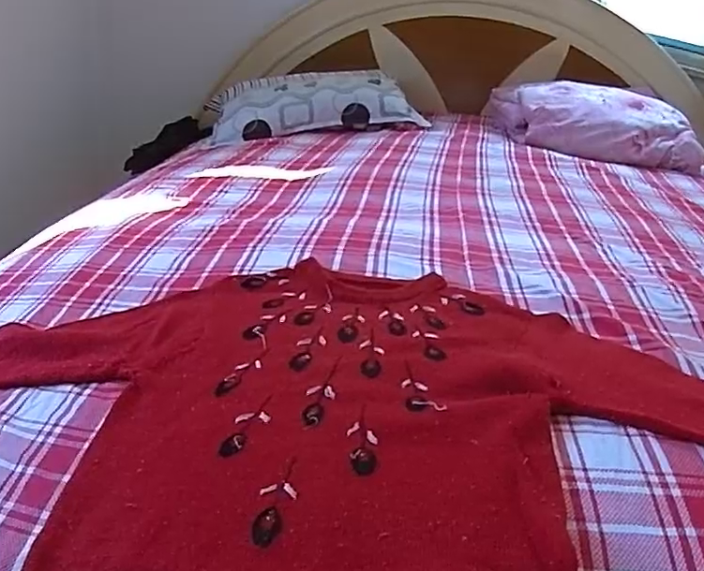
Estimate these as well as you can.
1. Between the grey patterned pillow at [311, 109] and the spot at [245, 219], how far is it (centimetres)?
Approx. 76.8 cm
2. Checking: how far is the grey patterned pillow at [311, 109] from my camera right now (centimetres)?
Approx. 156.6 cm
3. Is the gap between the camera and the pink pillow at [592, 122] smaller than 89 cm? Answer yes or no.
No
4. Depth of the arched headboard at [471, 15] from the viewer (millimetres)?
Approx. 1775 mm
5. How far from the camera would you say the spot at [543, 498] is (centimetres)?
Approx. 33.8 cm
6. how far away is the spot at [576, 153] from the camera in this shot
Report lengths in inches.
Approx. 55.3 in
